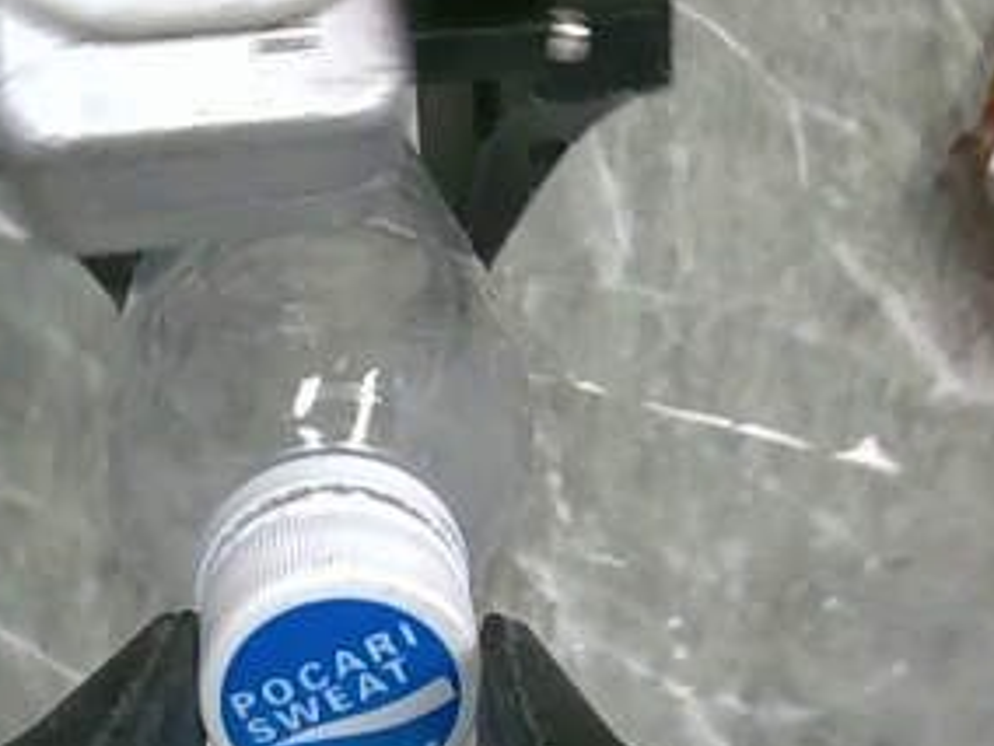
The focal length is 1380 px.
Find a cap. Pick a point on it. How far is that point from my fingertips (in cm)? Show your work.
Where the fingertips would meet: pixel (337, 654), depth ≈ 14.9 cm
Cap: pixel (334, 576), depth ≈ 13.4 cm
Ahead = object depth − fingertip depth = 13.4 − 14.9 = -1.5 cm
Right of the fingertips ≈ 0.0 cm
Down from the fingertips ≈ -0.9 cm
Total distance = √(ahead² + right² + down²) = √((-1.5)² + 0.0² + (-0.9)²) = 1.7 cm
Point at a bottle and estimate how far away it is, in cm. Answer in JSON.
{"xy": [316, 387], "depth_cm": 16.9}
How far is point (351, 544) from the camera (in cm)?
13.9
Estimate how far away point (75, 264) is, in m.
0.41
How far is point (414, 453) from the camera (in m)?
0.17
